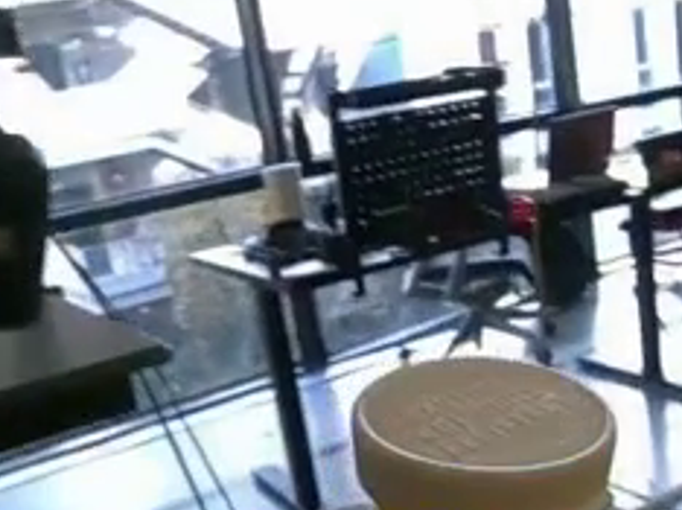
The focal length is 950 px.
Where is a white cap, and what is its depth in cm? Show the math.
Location: (485, 435)
Edge pixels: (357, 447), (613, 447)
Span in the image = 613 − 357 = 256 px
Physical span ≈ 2.5 cm
Distance = focal length × physical span ÷ span in the image = 950 × 2.5 ÷ 256 = 9.3 cm
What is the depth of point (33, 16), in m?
3.371
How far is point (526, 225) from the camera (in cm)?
244.5
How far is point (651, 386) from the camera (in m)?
3.228
